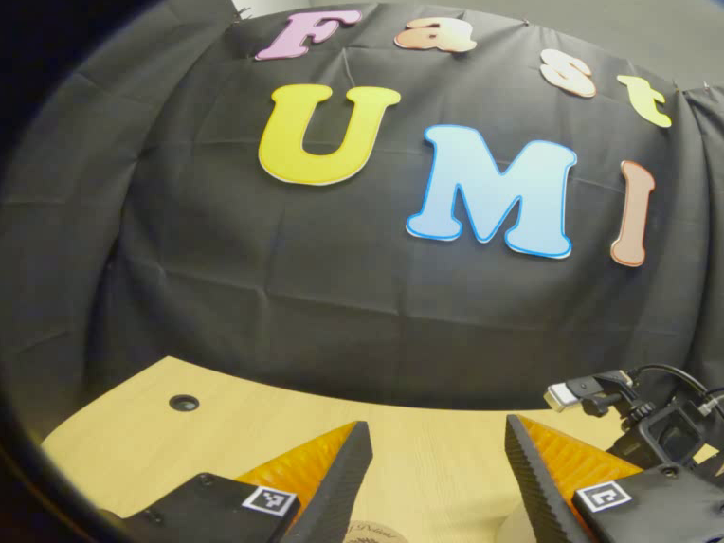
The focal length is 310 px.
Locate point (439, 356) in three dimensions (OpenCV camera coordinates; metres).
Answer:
(0.182, 0.237, 0.693)

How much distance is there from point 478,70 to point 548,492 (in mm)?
1032

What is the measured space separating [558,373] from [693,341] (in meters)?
0.637

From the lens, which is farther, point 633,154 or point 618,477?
point 633,154

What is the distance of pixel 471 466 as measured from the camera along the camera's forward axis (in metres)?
0.366

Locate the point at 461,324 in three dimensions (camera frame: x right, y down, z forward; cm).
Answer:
(23.4, 14.5, 68.6)

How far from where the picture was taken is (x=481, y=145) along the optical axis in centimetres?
68.0

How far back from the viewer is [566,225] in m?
0.642

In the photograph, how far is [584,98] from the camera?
2.044ft

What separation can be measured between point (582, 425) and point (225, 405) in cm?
78.0

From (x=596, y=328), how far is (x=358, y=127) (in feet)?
2.956

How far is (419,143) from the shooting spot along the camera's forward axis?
70.6 cm

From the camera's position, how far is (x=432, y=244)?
0.698m

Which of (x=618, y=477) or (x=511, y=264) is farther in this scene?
(x=511, y=264)

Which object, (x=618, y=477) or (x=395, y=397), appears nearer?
(x=618, y=477)

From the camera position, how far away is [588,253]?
0.631m

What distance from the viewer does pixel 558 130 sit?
2.112 ft

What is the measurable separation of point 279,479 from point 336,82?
0.977m

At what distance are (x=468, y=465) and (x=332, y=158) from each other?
814mm

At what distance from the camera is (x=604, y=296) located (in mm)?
622

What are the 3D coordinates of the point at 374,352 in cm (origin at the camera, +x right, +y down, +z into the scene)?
(2.6, 22.4, 71.6)
